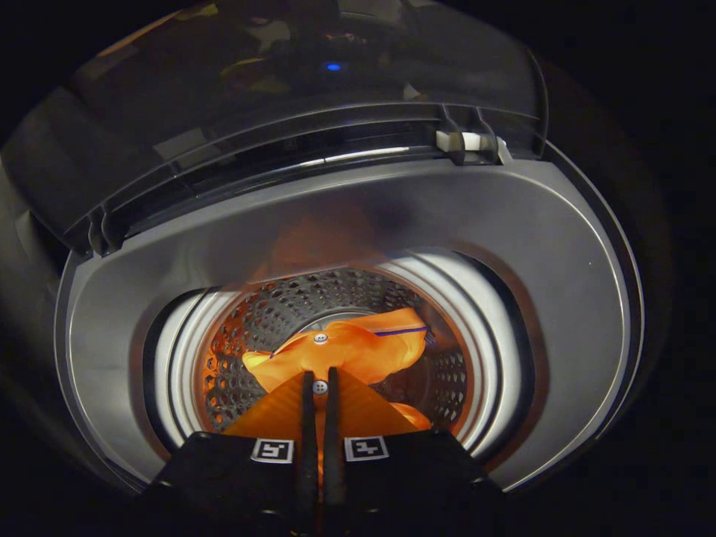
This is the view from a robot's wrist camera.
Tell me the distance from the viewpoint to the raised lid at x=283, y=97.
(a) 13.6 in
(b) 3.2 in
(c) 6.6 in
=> b
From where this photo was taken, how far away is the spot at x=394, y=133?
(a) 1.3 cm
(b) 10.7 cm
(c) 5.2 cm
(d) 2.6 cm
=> b
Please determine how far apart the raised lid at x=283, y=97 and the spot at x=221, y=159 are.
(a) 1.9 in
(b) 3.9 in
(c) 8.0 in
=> a
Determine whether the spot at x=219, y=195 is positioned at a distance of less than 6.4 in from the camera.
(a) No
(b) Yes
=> b
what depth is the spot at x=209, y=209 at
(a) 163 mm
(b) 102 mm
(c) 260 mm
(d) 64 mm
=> b
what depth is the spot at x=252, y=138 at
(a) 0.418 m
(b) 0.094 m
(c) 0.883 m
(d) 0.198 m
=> b
